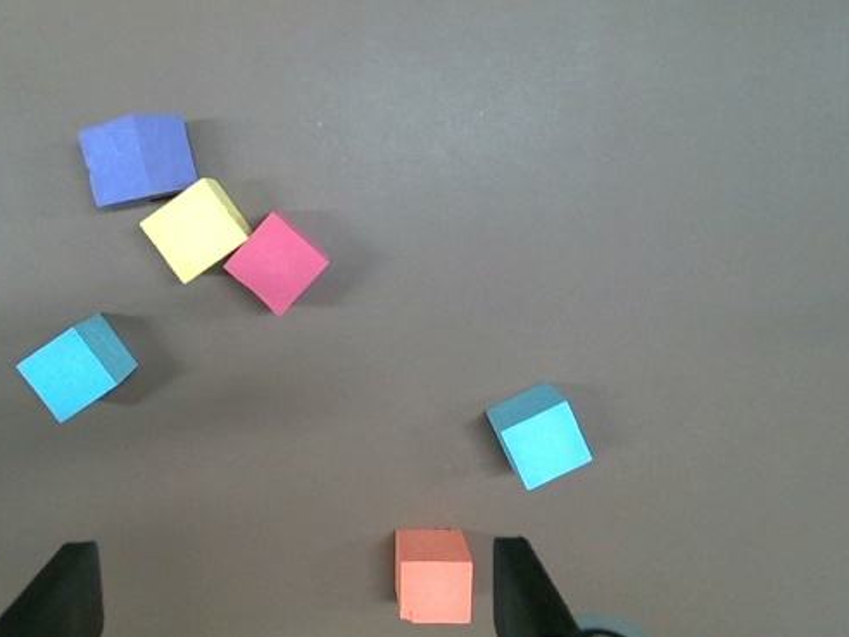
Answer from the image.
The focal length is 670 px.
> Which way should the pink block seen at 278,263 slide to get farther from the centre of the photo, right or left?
Left.
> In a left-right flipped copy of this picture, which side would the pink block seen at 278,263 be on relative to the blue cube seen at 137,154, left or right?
Left.
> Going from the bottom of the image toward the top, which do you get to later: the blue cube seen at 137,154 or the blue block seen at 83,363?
The blue cube.
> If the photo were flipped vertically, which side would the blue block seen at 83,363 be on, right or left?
Left.
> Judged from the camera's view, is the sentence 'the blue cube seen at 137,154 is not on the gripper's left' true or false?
False.
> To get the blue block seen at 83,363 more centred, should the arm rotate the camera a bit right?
No.
